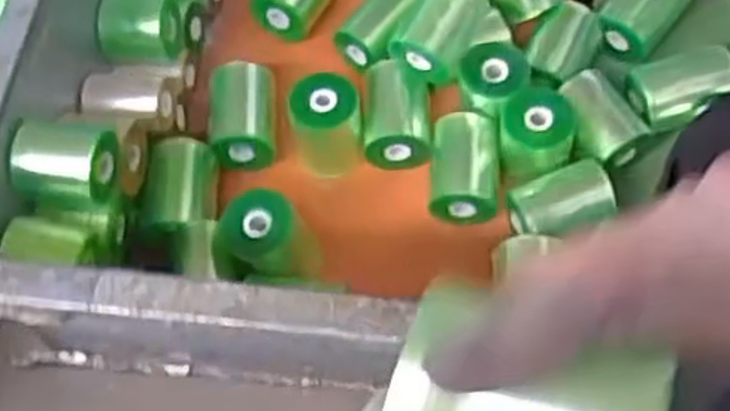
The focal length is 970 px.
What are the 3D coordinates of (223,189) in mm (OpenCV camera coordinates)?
(-134, -15, 920)

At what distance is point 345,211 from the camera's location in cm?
89.2

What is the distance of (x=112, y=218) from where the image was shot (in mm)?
814

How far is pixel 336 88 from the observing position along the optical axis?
86.4 cm

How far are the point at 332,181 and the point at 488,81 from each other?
176mm

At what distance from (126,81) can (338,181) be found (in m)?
0.216

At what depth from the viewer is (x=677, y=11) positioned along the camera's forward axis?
953 millimetres

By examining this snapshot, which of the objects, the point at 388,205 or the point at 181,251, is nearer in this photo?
the point at 181,251

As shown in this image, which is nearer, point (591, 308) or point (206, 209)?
point (591, 308)

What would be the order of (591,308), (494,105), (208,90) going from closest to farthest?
(591,308)
(494,105)
(208,90)

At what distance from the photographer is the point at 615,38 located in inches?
37.00

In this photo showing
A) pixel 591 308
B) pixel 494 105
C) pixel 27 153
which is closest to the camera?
pixel 591 308

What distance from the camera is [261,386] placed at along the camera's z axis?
827mm

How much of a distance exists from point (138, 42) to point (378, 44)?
0.224 m

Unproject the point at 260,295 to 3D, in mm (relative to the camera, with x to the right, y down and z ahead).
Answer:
(-70, 60, 649)

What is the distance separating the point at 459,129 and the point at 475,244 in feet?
0.351

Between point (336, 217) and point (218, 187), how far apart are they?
0.120 meters

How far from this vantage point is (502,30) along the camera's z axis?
0.933 m

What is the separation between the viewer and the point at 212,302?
0.653 m

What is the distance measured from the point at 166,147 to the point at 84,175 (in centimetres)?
11.9

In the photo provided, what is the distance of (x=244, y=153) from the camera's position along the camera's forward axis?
90.2 centimetres

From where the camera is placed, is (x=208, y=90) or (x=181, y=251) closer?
(x=181, y=251)

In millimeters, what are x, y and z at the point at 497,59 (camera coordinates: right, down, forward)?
(120, -132, 877)
